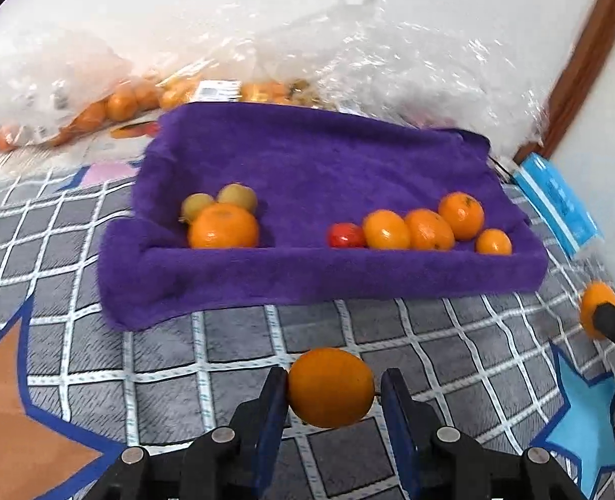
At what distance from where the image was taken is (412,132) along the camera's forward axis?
336 mm

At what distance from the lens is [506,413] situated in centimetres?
14.8

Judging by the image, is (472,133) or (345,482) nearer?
(345,482)

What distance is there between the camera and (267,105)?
289 millimetres

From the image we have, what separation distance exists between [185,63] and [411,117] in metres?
0.295

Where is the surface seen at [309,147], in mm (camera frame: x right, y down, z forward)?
(1, -105, 304)

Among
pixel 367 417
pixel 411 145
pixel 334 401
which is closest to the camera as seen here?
pixel 334 401

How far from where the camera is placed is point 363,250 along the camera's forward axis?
0.170 metres

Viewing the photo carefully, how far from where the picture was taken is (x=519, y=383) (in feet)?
0.542

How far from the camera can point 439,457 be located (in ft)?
0.198

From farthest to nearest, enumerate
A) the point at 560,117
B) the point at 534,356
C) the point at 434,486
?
the point at 560,117, the point at 534,356, the point at 434,486

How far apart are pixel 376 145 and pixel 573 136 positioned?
0.525m

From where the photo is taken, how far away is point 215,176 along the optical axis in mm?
239

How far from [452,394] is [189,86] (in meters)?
0.403

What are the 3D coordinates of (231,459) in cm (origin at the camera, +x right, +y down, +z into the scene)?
(-2.1, 5.2, 6.3)

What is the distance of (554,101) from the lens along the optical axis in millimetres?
452

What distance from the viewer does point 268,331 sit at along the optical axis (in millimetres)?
162

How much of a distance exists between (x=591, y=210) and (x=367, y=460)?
25.83 inches

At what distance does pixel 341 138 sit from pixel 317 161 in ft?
0.182

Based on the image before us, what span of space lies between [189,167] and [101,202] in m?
0.077

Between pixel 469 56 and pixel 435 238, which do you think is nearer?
pixel 435 238

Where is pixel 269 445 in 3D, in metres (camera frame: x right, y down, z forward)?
(-0.012, 0.054, 0.074)

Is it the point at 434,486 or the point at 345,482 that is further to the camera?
the point at 345,482
